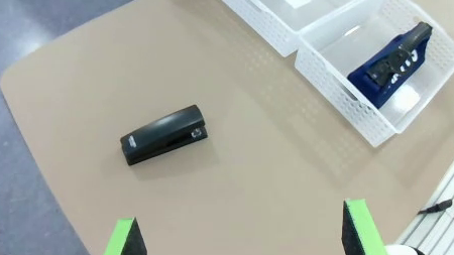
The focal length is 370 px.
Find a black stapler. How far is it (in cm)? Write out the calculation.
Position in the image: (178, 129)
Endpoints: (123, 151), (203, 119)
Apparent size = sqrt((203 - 123)**2 + (151 - 119)**2) = 86 px
Actual size ~ 11.5 cm
Depth = focal length * actual size / apparent size = 370 * 11.5 / 86 = 49.5 cm
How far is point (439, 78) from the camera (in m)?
0.599
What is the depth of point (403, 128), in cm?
47.8
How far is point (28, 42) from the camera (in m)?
1.741
